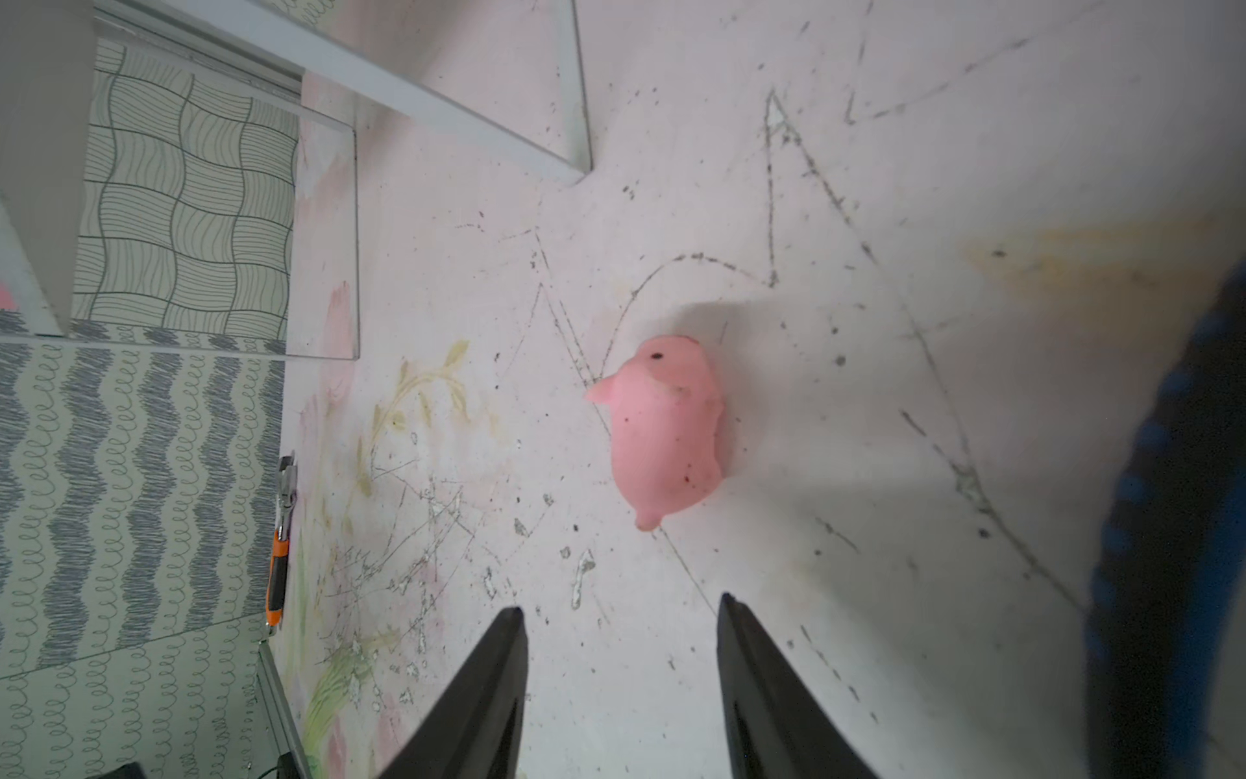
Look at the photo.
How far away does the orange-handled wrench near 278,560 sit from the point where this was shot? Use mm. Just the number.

505

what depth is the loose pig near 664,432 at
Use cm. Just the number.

11.0

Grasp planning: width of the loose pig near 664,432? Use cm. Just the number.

3.4

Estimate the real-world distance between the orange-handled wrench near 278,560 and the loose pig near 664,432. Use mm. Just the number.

594

